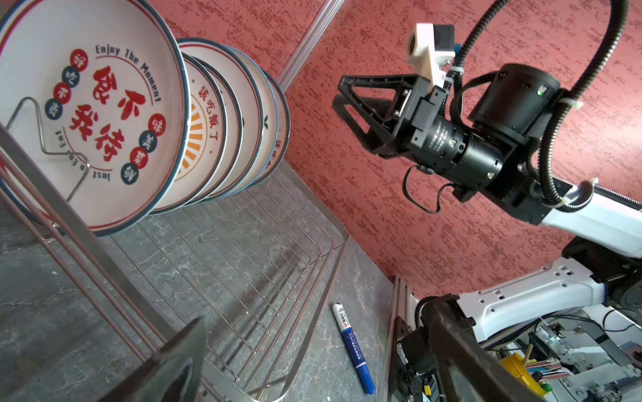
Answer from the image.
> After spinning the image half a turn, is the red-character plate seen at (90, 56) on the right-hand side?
yes
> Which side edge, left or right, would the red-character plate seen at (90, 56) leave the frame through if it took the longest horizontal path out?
right
